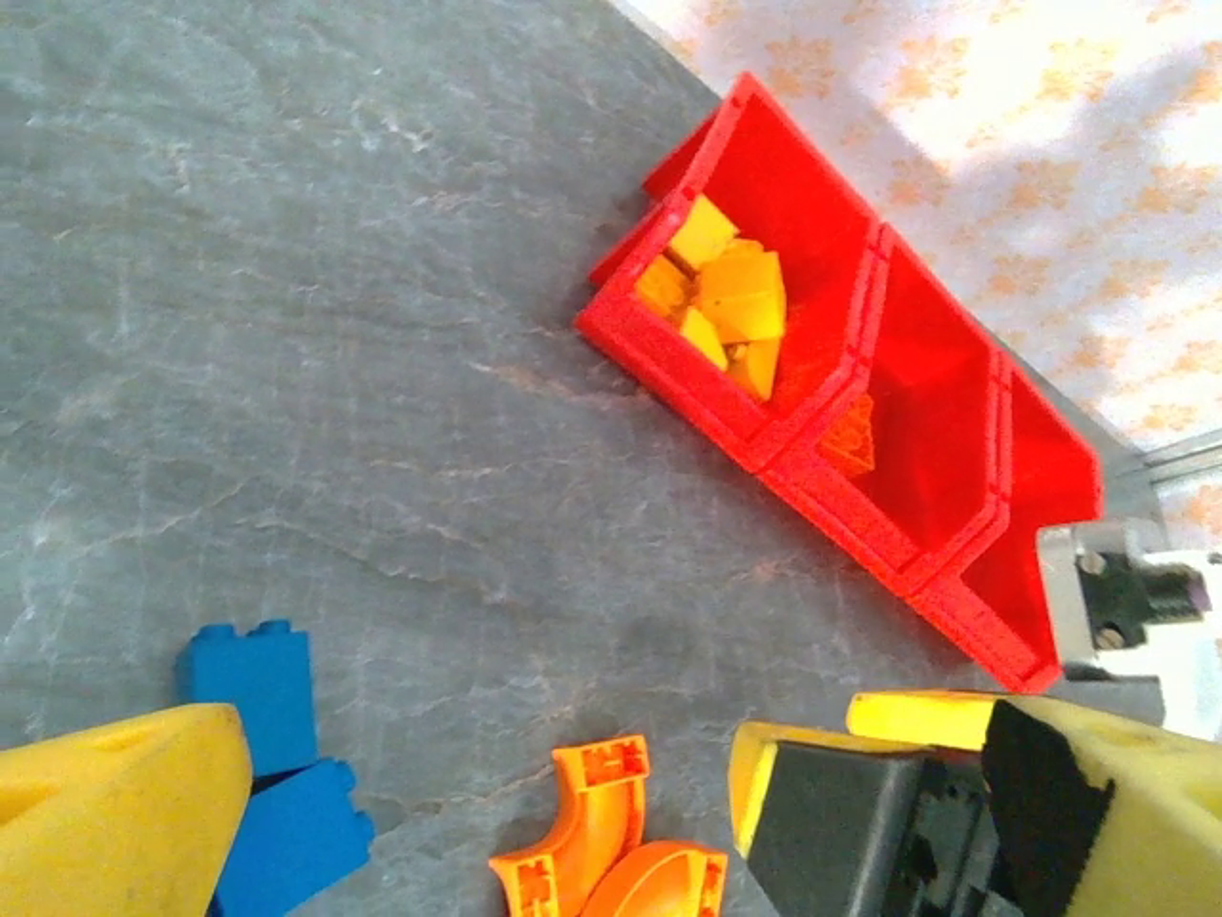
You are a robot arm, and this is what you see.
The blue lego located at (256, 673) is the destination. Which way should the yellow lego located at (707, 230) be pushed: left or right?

Left

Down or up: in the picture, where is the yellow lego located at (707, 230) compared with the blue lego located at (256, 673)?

Up

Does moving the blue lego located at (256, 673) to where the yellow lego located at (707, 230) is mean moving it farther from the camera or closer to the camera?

Farther

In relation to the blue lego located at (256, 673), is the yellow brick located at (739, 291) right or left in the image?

Right

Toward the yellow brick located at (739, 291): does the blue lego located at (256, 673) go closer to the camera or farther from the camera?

Farther

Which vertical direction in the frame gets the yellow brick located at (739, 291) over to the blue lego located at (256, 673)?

Down

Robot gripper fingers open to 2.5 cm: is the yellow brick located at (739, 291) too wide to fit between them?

Yes

